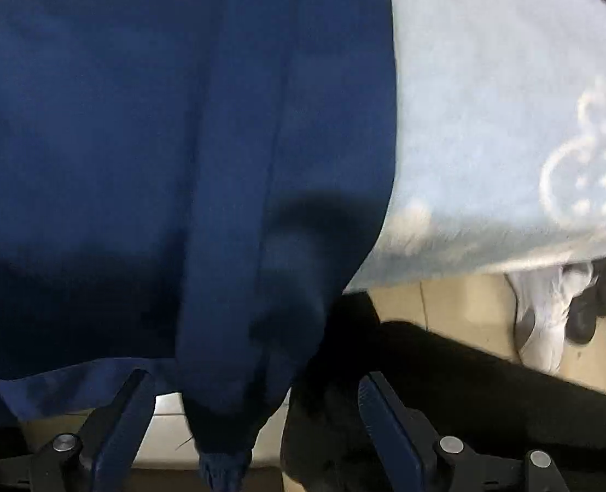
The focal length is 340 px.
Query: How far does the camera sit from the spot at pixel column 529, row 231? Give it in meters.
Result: 0.122 m
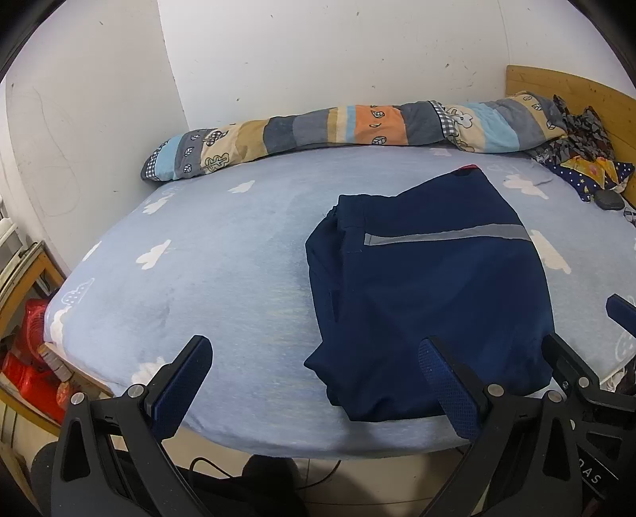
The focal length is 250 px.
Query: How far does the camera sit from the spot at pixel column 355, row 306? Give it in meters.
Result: 0.210 m
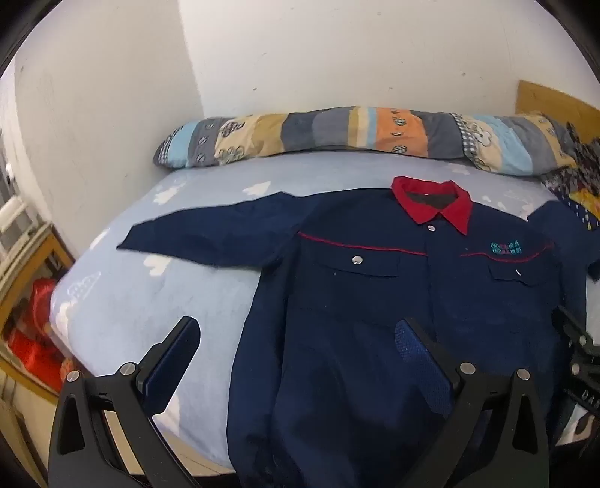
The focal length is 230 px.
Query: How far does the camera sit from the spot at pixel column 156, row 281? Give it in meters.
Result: 0.378 m
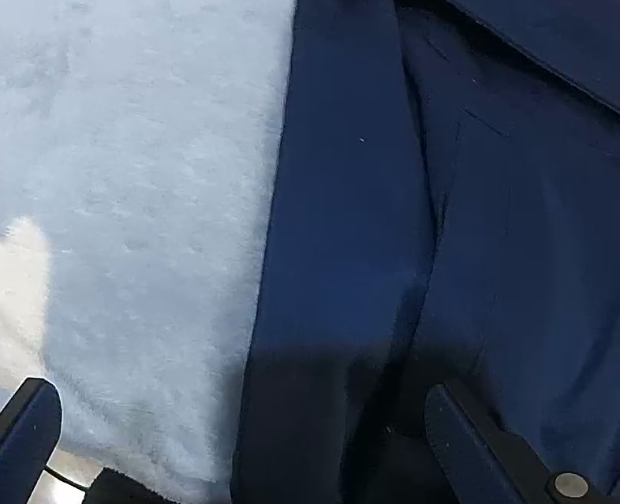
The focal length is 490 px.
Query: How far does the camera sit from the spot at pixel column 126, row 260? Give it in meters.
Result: 0.155 m
